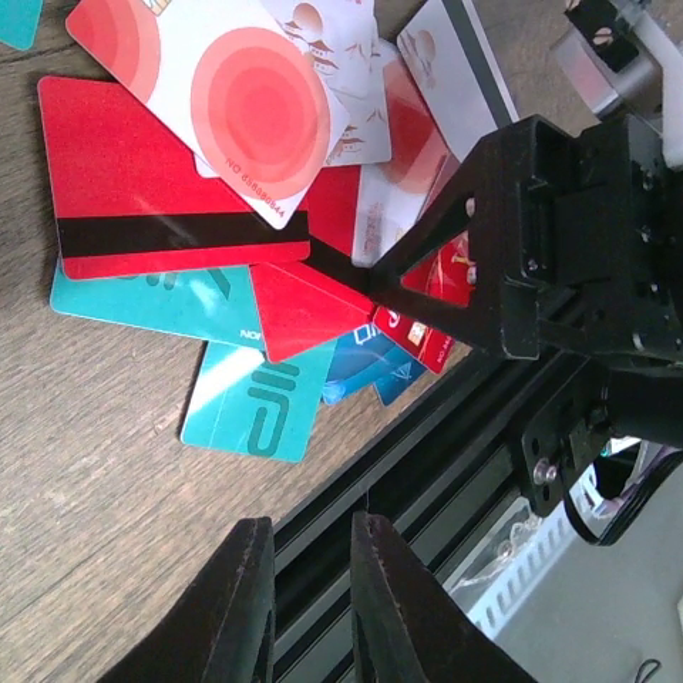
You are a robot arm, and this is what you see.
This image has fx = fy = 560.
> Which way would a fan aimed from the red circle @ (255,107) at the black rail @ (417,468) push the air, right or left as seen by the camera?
right
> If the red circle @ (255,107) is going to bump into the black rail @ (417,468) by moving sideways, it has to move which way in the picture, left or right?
right
